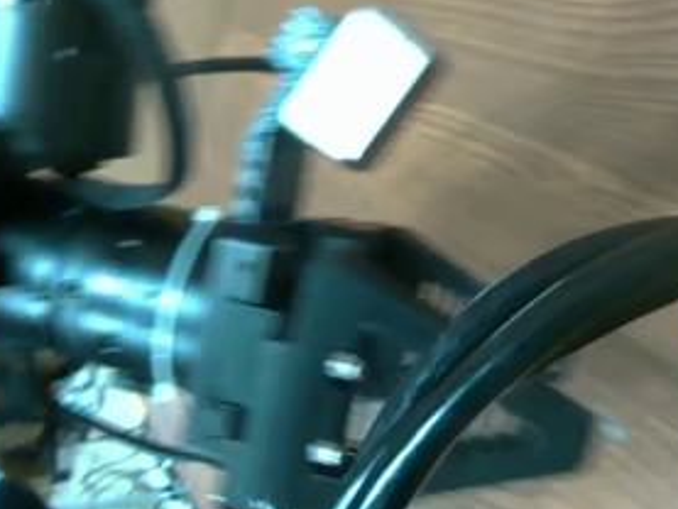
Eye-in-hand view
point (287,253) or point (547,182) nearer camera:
point (287,253)
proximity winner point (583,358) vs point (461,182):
point (583,358)
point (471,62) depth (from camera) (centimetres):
48.4
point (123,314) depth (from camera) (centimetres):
23.0
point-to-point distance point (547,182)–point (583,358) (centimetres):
9.6
